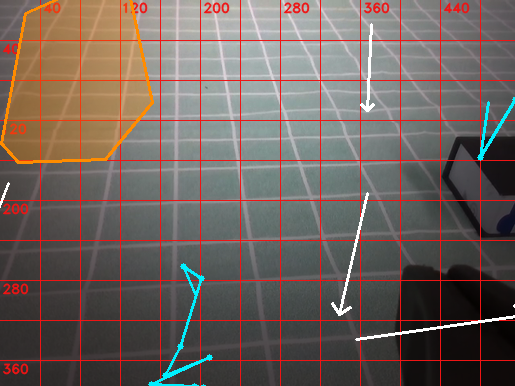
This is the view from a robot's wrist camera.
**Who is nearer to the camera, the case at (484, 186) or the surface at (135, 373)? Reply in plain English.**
The surface at (135, 373) is closer.

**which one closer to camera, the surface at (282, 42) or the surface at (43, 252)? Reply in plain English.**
That would be the surface at (43, 252).

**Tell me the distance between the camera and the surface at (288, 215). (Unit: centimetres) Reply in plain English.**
Maybe 33.3 centimeters.

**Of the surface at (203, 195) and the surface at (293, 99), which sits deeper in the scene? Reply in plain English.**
The surface at (293, 99), it's more distant.

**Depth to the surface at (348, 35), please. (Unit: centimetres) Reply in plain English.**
It's 59.2 centimeters away.

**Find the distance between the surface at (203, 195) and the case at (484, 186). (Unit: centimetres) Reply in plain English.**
Straight line: 18.8 centimeters.

